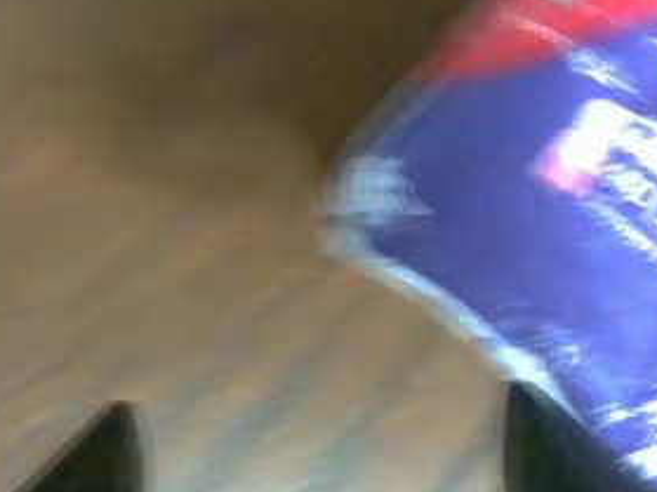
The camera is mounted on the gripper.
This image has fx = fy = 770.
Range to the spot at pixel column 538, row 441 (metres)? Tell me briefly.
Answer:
Close to 0.080 m.
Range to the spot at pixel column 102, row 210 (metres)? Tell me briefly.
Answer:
Close to 0.172 m.
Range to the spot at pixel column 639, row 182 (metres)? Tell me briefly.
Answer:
Close to 0.118 m.
